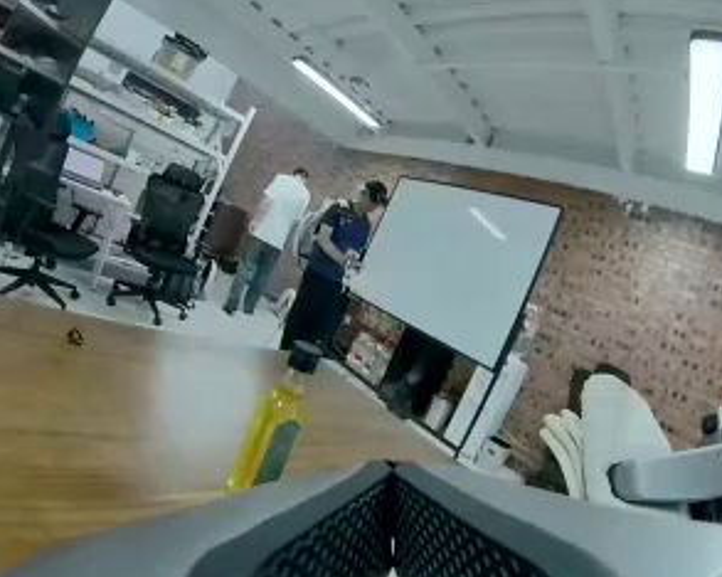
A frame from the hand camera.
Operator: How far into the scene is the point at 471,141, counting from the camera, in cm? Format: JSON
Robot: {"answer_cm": 385}
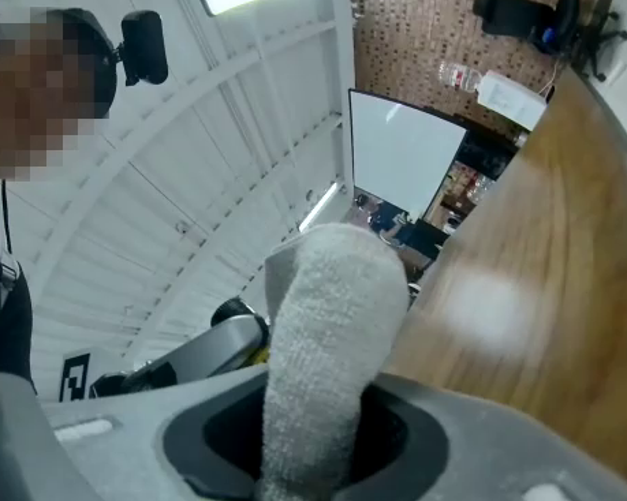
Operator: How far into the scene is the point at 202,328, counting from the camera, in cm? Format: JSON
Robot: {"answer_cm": 328}
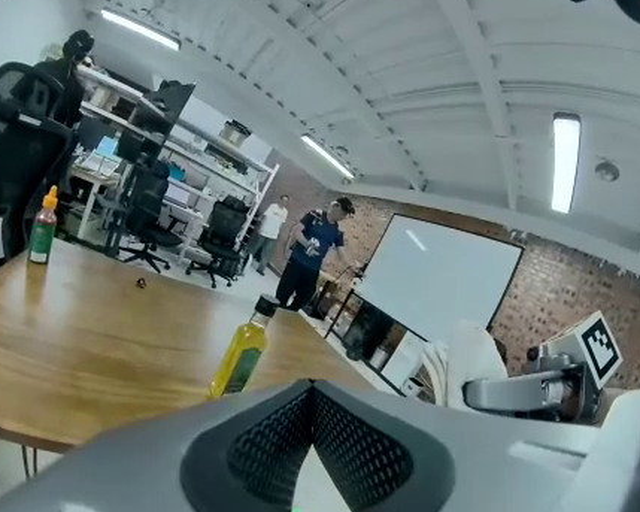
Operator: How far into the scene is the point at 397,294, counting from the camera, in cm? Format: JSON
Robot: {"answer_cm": 172}
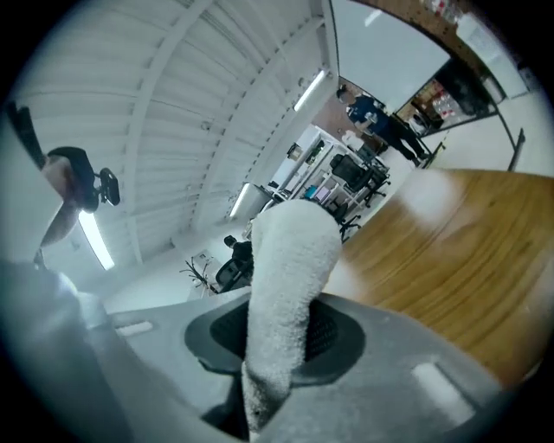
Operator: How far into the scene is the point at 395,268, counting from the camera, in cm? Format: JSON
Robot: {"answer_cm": 23}
